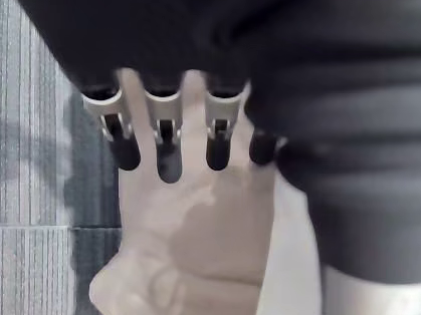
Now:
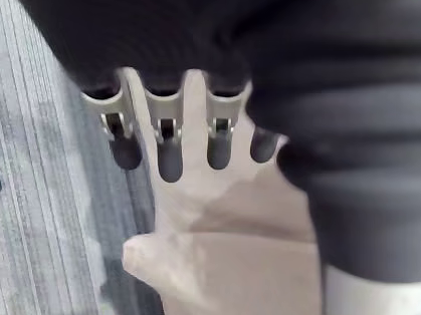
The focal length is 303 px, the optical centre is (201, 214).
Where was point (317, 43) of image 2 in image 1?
on the gripper
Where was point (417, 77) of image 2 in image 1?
on the gripper
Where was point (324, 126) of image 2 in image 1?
on the gripper
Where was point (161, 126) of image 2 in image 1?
on the gripper
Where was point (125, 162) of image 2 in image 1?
on the gripper
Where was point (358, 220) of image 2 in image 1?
on the gripper
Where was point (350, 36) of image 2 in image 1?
on the gripper
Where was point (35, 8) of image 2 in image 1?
on the gripper
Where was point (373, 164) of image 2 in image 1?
on the gripper
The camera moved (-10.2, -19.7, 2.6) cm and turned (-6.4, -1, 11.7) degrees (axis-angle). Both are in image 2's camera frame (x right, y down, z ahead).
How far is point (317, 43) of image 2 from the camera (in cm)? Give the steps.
Match in image 1: it moves with the camera, so can't triangulate
Depth ≈ 4.6 cm
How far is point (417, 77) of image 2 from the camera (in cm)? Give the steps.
Match in image 1: it moves with the camera, so can't triangulate
Depth ≈ 4.6 cm
